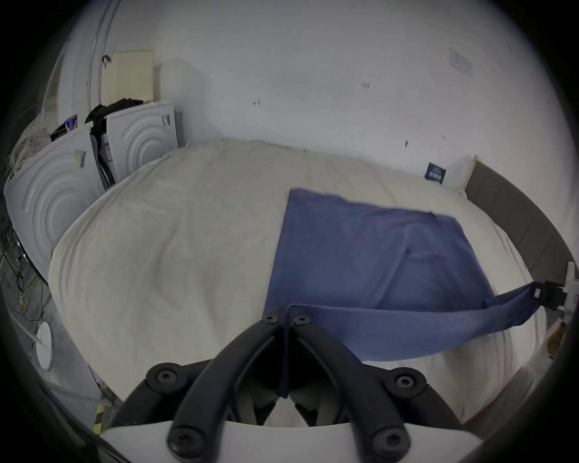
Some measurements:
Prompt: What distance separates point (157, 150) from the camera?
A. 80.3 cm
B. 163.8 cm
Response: A

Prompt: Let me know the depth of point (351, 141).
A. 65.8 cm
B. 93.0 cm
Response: B

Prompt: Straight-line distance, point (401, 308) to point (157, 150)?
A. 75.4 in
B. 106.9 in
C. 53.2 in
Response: C

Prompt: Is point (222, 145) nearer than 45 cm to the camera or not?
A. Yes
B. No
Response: B

